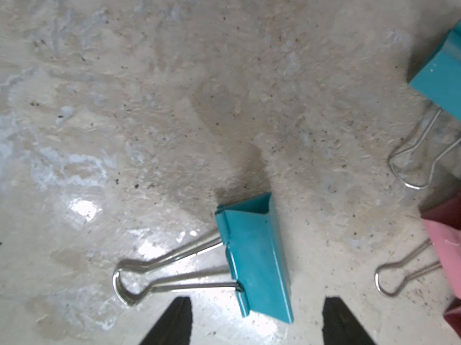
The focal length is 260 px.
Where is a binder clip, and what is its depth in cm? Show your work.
Position in the image: (247, 220)
Edges: (114, 289), (284, 256)
Size in the image = sqrt((284 - 114)**2 + (289 - 256)**2) = 173 px
Real size ~ 7.9 cm
Depth = focal length * real size / size in the image = 260 * 7.9 / 173 = 11.9 cm
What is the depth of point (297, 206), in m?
0.120
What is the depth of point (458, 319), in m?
0.140
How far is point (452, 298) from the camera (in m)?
0.143
